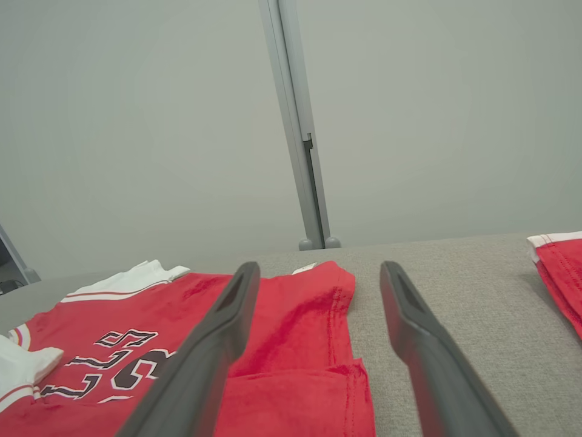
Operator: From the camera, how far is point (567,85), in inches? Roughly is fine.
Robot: 21 in from the camera.
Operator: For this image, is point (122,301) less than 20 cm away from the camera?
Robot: No
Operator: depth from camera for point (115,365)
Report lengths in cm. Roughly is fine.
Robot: Point (115,365) sits about 27 cm away.
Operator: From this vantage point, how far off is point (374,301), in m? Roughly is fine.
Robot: Around 0.28 m.
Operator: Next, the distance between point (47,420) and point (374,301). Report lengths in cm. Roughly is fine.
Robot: That's roughly 28 cm.
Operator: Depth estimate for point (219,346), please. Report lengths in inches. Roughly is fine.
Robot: About 3 in.
